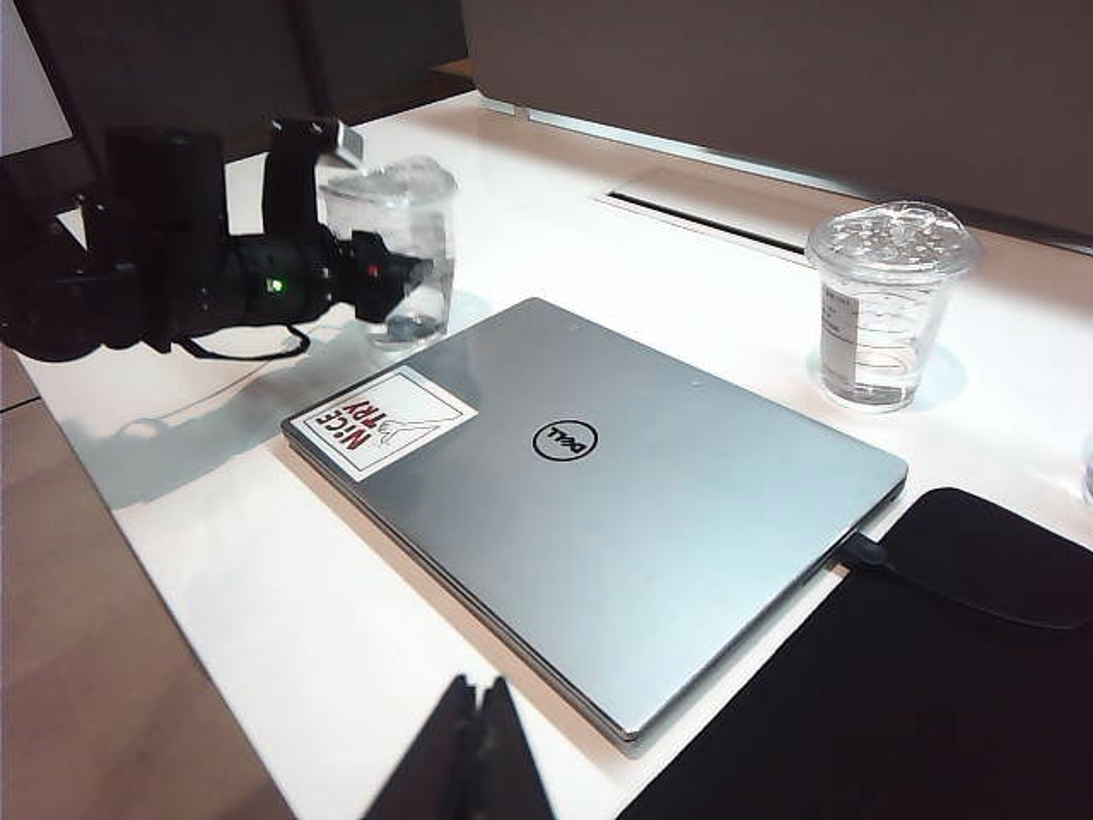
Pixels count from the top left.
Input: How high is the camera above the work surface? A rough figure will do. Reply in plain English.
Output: It's 0.31 m up.
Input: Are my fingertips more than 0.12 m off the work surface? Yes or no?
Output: Yes.
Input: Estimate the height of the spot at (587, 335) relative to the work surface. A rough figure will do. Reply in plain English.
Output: Its height is 0.02 m.
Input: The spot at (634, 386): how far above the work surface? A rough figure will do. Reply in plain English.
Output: Its height is 0.02 m.
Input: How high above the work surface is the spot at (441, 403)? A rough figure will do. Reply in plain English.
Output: Its height is 0.02 m.
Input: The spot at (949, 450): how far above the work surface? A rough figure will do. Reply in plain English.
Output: It's 0.00 m up.
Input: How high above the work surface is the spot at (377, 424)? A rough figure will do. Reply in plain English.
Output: It's 0.02 m up.
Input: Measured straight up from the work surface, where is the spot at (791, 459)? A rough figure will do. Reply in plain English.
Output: Its height is 0.02 m.
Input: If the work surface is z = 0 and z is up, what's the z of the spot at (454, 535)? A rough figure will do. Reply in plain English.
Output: Its height is 0.02 m.
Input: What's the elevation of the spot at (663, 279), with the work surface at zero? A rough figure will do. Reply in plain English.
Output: Its height is 0.00 m.
